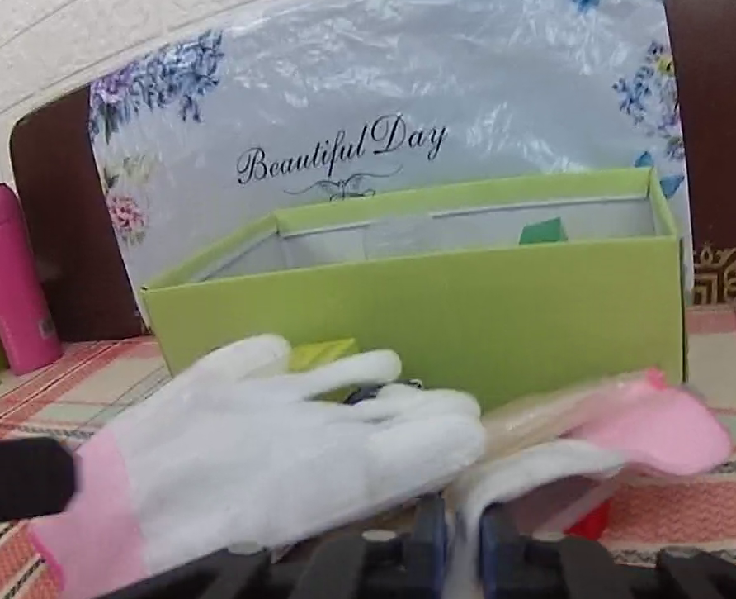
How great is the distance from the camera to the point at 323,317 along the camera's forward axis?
0.29 metres

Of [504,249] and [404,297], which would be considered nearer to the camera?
[504,249]

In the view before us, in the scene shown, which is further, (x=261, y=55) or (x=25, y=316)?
(x=25, y=316)

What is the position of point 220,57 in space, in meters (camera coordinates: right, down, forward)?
(-0.119, -0.189, 0.445)

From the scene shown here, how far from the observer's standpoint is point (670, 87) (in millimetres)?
334

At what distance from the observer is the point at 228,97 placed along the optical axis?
454mm

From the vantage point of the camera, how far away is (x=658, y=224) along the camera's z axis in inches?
11.11

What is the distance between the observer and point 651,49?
331 millimetres

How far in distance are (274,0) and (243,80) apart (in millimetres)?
70

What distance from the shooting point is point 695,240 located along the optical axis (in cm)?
35.8

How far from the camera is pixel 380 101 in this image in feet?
1.35

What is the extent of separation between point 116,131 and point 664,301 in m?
0.47

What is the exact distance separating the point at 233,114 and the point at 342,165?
100 mm

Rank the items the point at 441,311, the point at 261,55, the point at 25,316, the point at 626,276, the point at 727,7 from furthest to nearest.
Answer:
the point at 25,316 → the point at 261,55 → the point at 727,7 → the point at 441,311 → the point at 626,276

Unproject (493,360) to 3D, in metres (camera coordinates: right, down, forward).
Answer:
(0.055, 0.027, 0.264)

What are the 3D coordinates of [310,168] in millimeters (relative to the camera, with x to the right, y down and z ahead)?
(-44, -97, 450)

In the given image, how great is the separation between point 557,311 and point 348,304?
0.09 m

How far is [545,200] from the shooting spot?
37.9 cm

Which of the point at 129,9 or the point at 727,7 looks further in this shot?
the point at 129,9

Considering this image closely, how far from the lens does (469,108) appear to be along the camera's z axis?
0.39 m

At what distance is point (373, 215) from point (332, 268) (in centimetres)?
16.0

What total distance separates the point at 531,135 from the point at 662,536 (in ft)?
0.88

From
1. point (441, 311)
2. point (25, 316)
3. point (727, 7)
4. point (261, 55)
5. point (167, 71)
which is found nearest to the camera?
point (441, 311)
